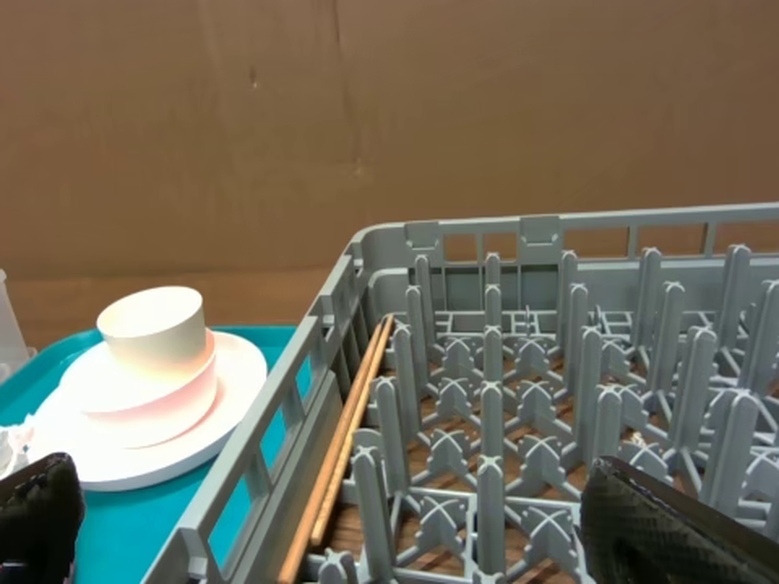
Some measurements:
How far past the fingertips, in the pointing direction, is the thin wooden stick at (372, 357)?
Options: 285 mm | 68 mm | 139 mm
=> 285 mm
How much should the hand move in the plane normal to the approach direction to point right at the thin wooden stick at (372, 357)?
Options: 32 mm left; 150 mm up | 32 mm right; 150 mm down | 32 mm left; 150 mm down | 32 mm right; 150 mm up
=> 32 mm right; 150 mm down
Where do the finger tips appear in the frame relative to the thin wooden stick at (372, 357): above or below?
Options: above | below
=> below
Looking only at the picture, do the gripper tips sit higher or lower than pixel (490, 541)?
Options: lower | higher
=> higher
